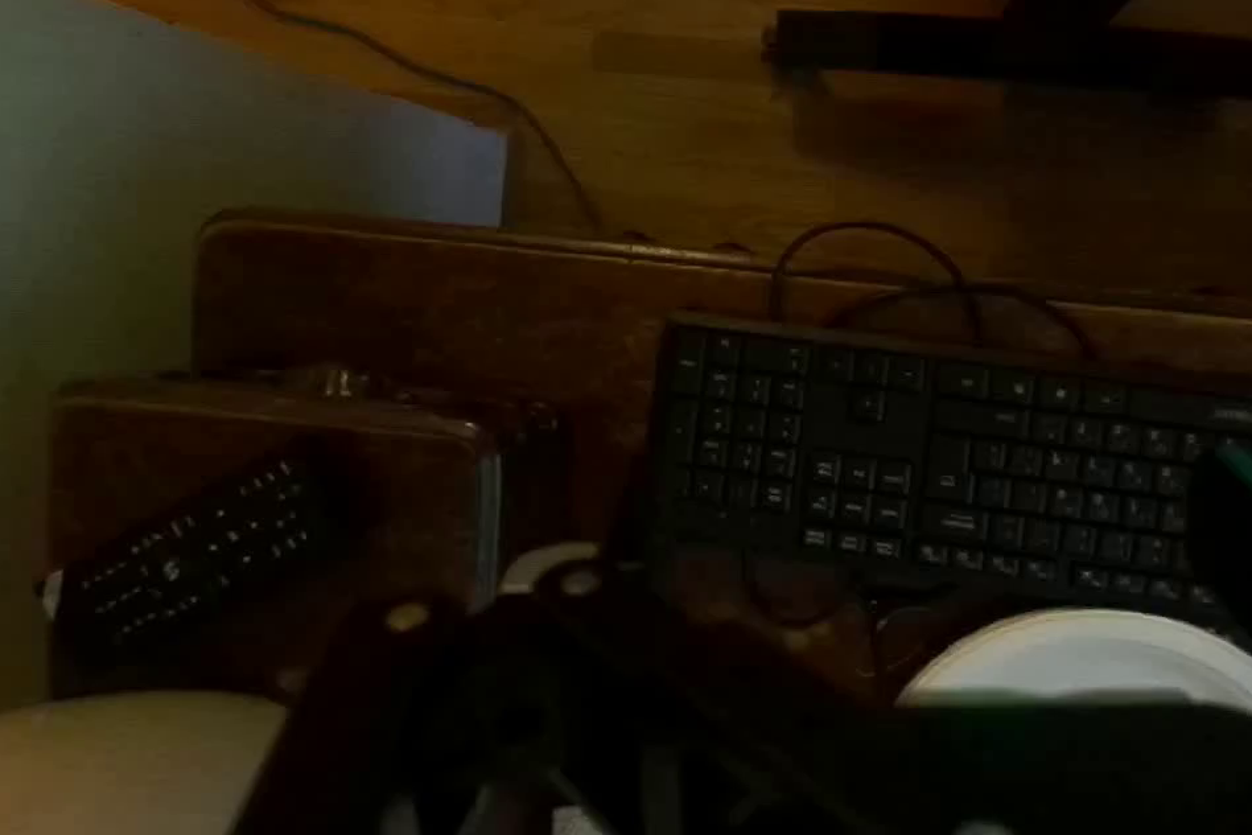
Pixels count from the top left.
**For my lab report, what is the width of the black remote at (x=237, y=535)?
(1) 5 cm
(2) 2 cm**
1

**What depth does the camera see the black remote at (x=237, y=535) at?
(1) 43 cm
(2) 30 cm**
1

